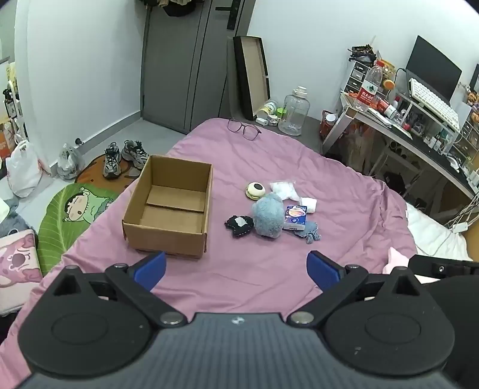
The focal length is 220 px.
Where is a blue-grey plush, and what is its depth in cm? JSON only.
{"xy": [268, 218], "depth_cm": 48.1}
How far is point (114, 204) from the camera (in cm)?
49.4
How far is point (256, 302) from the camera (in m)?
0.396
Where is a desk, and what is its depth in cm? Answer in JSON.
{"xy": [422, 148], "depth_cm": 71.3}
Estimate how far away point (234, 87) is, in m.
0.932
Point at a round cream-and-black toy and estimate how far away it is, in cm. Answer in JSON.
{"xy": [256, 190], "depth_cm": 59.5}
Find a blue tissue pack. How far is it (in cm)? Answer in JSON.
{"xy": [294, 218], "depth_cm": 53.1}
